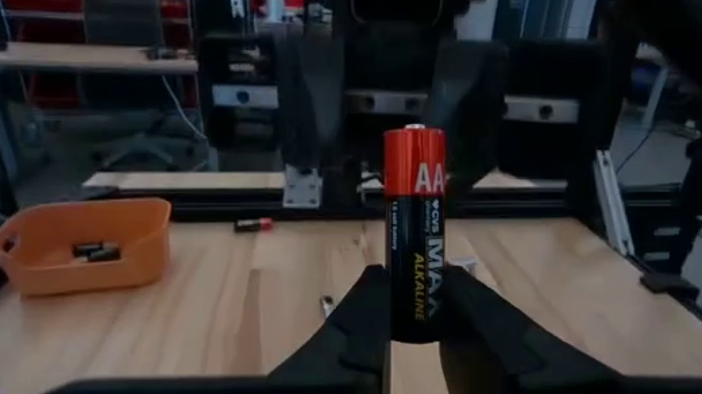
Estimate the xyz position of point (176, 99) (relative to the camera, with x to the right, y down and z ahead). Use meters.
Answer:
(-1.167, -0.654, 3.000)

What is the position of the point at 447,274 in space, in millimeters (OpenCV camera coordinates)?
(21, 17, 96)

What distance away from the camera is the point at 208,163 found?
9.989 ft

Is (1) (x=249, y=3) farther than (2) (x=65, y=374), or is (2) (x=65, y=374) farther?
(1) (x=249, y=3)

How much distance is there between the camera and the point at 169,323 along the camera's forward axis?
41.2cm

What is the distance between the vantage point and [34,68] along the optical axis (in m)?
2.352

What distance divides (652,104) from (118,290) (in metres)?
5.157

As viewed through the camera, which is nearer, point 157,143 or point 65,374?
point 65,374

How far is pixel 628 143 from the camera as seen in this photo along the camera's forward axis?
378.4 centimetres

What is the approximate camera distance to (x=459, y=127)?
17.7cm

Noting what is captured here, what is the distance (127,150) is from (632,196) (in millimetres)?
3264

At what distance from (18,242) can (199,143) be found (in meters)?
2.975

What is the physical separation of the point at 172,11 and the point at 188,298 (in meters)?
3.253

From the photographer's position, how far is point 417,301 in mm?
91

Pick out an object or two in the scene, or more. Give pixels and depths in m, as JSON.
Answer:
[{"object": "black AAA battery", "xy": [409, 220], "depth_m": 0.092}]

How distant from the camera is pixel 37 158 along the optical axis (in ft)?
9.994

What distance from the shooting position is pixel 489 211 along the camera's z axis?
641 millimetres

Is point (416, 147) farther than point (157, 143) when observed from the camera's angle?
No
